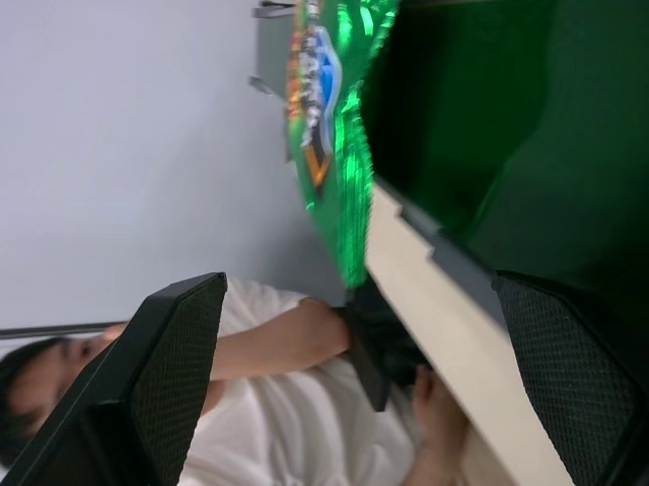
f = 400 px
How far is the point at (35, 348) from me, looking through this camera? Answer: 24.3 inches
Is it the case that the point at (317, 450) lies farther from the camera than the point at (569, 411)? (yes/no) Answer: yes
Do you think the point at (219, 409) or the point at (139, 366) is closer to the camera? Answer: the point at (139, 366)
How far into the scene is the point at (588, 401), counting from the camera? Answer: 2.6 inches
What's the distance to the point at (18, 370) from the camera position? Answer: 22.9 inches
How far does the point at (317, 450) sit from the point at (588, 401)? Answer: 24.8 inches
